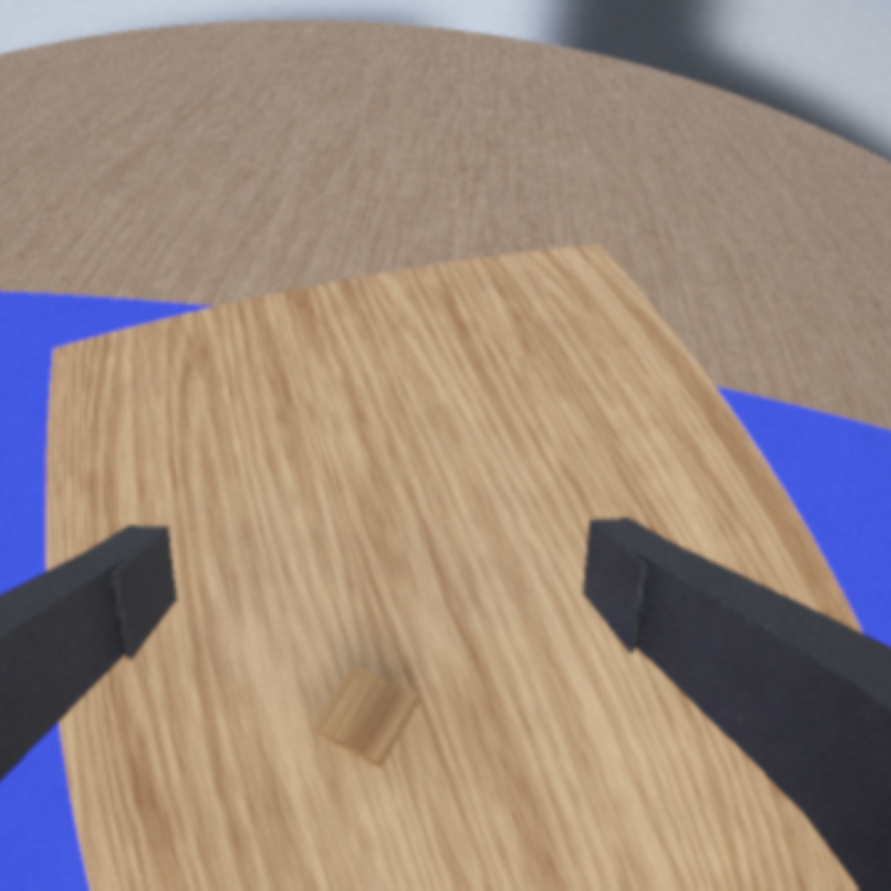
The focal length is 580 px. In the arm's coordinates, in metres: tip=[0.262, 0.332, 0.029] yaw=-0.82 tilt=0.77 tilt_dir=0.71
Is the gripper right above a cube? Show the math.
Cube: pixel (367, 716)
Where the gripper would land if lowered straight down: (369, 674)
Error right in the image ~ -0.001 m
Error up in the image ~ -0.017 m
Image right, in the arm's axes = (cos(yaw), sin(yaw)) = (cos(-0.82), sin(-0.82)) = (0.682, -0.731)
Image up, in the arm's axes = (-sin(yaw), cos(yaw)) = (0.731, 0.682)
Move = error right * image right + error up * image up = -0.001 * (0.682, -0.731) + (-0.017) * (0.731, 0.682) = (-0.013, -0.011) m
Goal = tip + move = (0.262, 0.332) + (-0.013, -0.011) = (0.249, 0.321) m
Distance to move = sqrt((-0.013)**2 + (-0.011)**2) = 0.017 m
Lined up (within 0.02 m)? 0.017 < 0.02, so yes
